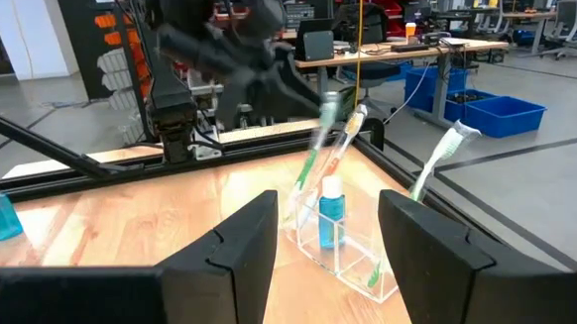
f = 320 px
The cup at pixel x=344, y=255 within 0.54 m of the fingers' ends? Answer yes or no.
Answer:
yes
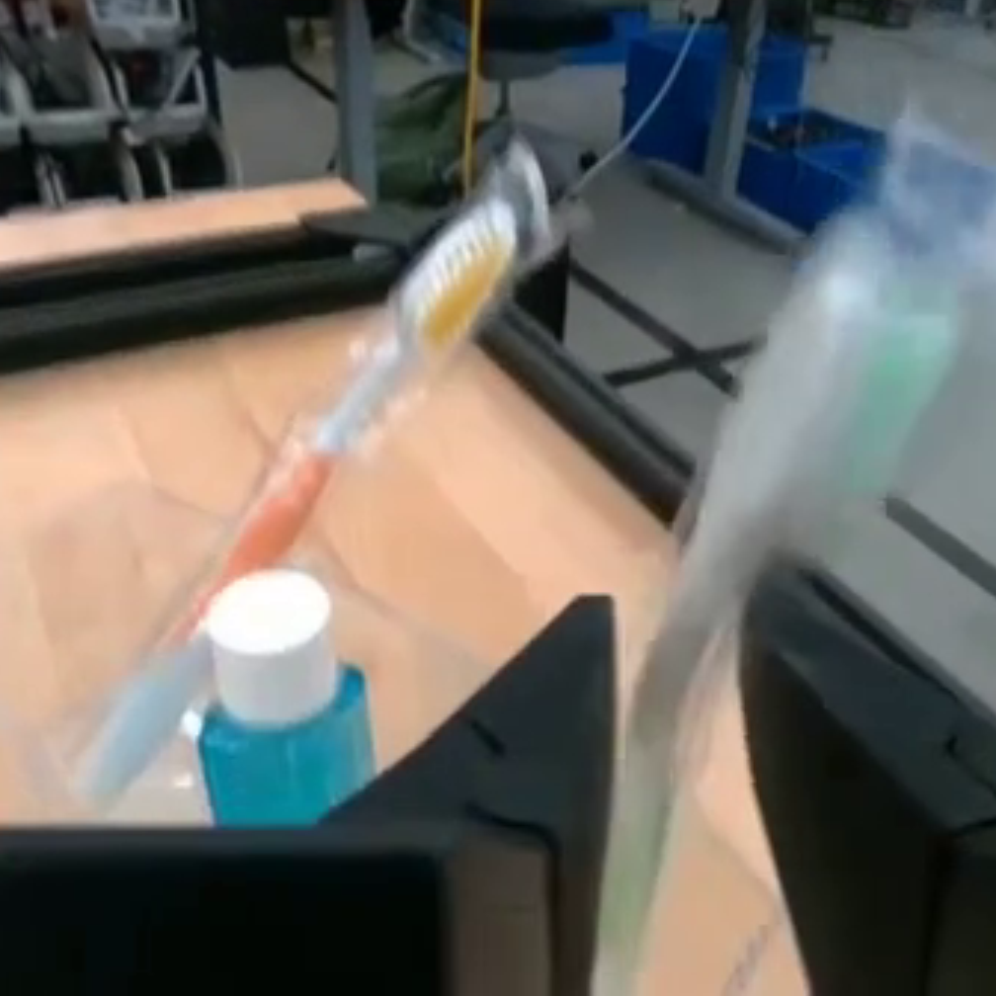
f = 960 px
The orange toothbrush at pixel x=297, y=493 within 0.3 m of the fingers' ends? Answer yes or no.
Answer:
yes
